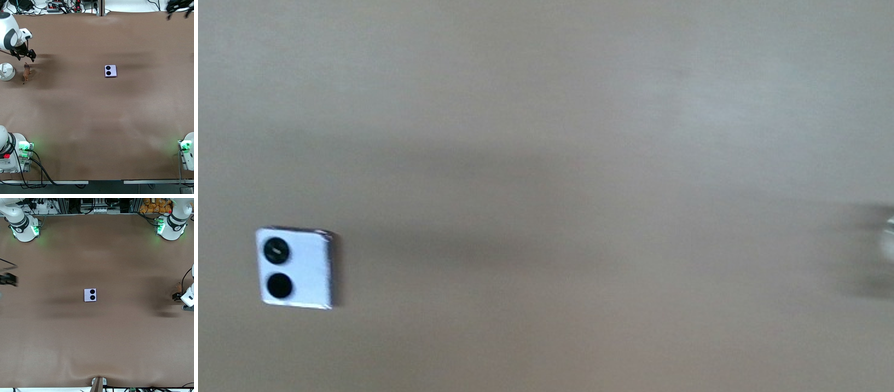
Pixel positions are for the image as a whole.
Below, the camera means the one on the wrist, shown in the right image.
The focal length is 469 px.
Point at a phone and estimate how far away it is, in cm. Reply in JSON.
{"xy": [297, 268], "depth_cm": 49.8}
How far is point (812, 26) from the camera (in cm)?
44.3
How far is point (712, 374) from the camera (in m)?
0.538
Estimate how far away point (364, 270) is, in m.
0.520
